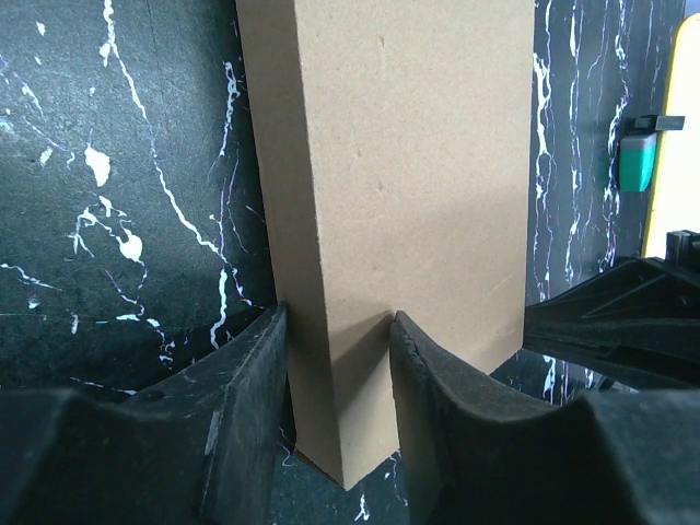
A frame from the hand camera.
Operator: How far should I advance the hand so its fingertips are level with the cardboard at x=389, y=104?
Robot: 38 millimeters
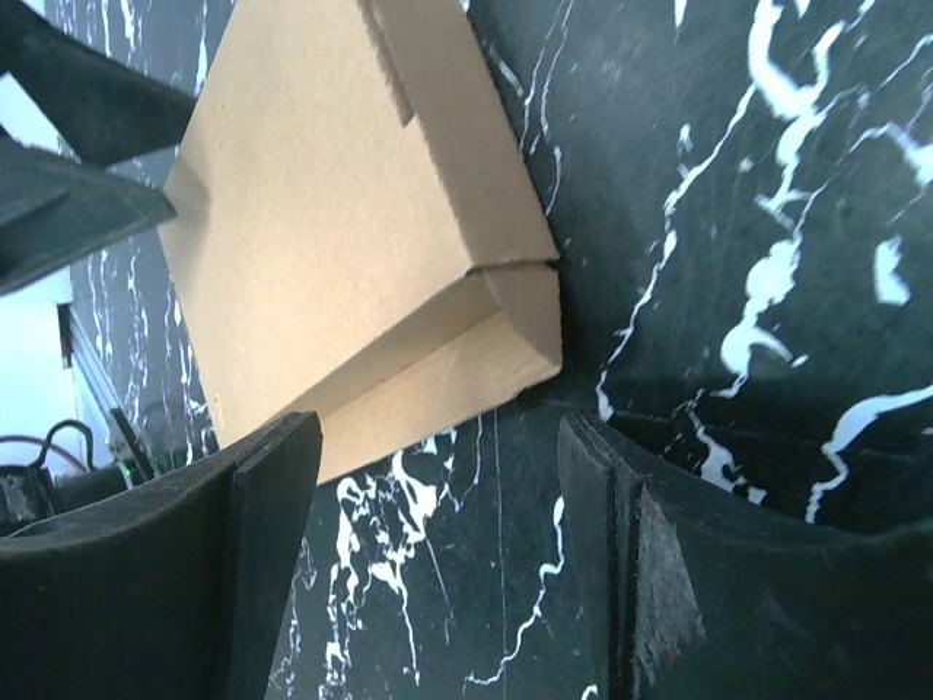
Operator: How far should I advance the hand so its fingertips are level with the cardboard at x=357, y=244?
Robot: 45 millimeters
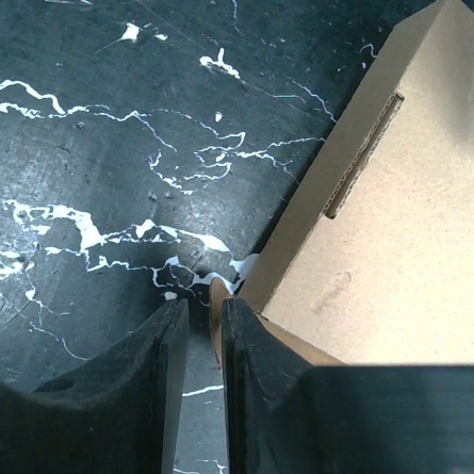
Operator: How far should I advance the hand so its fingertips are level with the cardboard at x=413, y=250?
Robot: 15 millimeters
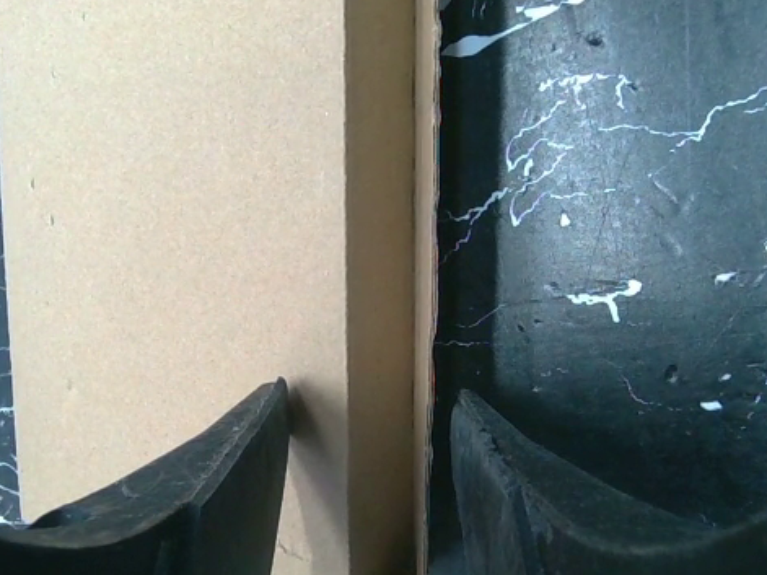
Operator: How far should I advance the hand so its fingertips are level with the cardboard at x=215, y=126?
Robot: 52 millimeters
